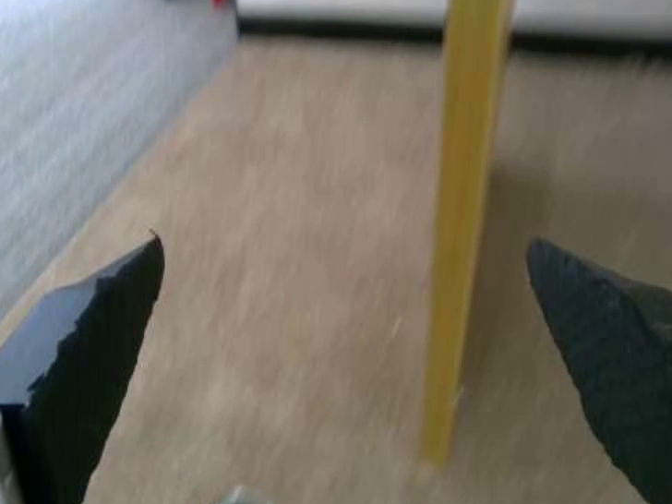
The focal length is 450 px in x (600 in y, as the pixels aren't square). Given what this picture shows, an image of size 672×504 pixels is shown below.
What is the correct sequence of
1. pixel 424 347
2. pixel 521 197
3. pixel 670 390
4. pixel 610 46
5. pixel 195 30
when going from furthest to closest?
pixel 195 30 → pixel 610 46 → pixel 521 197 → pixel 424 347 → pixel 670 390

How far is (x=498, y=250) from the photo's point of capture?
57.9 cm

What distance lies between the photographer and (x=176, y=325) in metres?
0.56

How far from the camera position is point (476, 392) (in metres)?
0.47

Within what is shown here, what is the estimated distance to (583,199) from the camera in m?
0.62

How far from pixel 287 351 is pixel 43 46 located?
3.672ft

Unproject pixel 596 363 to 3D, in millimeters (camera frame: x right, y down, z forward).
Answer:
(56, 18, 98)

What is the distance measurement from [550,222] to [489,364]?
0.20 m

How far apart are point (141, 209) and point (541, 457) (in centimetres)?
61.2

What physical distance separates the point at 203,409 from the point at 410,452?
0.22 meters

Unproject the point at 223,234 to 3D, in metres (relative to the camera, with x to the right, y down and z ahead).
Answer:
(-0.166, -0.018, 0.647)

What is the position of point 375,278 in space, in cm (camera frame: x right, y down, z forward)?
(4.9, 2.6, 57.3)

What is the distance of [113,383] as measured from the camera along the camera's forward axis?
0.09m

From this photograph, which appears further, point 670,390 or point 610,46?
point 610,46

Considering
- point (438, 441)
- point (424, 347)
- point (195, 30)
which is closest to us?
point (438, 441)

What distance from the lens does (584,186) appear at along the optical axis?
0.63 metres

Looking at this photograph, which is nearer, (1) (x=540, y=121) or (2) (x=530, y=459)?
(2) (x=530, y=459)

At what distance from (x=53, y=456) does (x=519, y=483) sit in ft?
1.39

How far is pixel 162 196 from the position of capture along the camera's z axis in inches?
28.29

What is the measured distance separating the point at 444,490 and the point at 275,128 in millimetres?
552

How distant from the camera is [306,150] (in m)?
0.75

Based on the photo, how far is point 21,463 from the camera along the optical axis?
6.8cm
